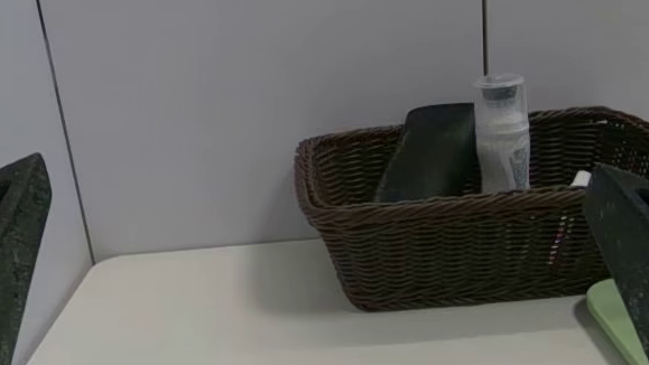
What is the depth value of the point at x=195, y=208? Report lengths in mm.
717 mm
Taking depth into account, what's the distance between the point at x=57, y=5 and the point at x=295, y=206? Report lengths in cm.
29.4 cm
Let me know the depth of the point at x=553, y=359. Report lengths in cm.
49.1 cm
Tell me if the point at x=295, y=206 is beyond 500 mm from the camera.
Yep
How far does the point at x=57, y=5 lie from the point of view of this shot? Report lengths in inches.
25.5 in
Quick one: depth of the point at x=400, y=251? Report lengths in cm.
53.4 cm
